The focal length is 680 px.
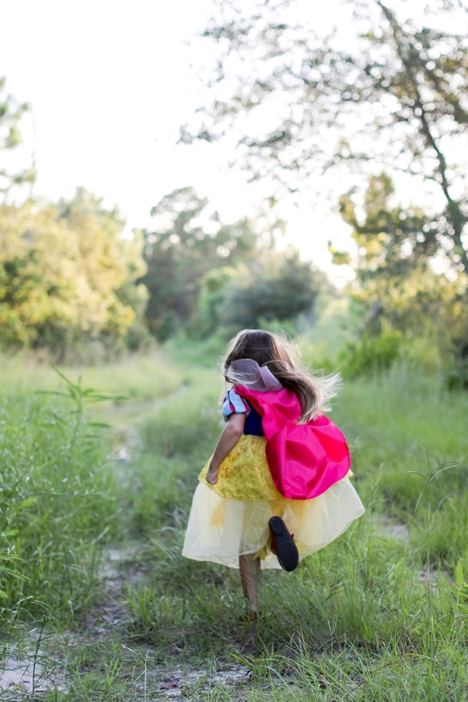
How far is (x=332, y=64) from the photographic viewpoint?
774 cm

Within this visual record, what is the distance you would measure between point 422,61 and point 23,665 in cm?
702

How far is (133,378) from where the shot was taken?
51.7 feet

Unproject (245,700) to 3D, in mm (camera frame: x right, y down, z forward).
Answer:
(40, 1221, 2363)

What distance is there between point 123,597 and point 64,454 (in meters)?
1.09

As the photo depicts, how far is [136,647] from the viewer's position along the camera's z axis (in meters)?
3.06

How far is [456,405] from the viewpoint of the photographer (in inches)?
259

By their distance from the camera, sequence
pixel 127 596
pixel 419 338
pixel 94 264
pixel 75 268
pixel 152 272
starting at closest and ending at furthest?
pixel 127 596
pixel 419 338
pixel 75 268
pixel 94 264
pixel 152 272

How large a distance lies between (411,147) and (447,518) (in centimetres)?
539

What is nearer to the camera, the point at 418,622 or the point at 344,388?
the point at 418,622

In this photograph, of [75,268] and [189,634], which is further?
[75,268]

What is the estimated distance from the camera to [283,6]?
7855mm

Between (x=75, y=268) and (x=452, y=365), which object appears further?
(x=75, y=268)

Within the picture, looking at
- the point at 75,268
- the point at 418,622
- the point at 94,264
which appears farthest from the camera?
the point at 94,264

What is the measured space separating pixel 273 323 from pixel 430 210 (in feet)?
42.2

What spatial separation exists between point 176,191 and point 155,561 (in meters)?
45.5

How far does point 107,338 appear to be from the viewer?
71.6ft

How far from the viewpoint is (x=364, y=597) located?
9.19 ft

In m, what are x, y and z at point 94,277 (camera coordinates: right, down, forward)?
(-4.66, -2.47, 22.91)

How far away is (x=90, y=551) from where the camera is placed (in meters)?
4.12

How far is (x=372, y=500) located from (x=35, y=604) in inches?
71.9

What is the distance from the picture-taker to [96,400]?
4.82 metres

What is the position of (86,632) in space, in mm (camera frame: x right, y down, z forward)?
(-723, 1382, 3345)
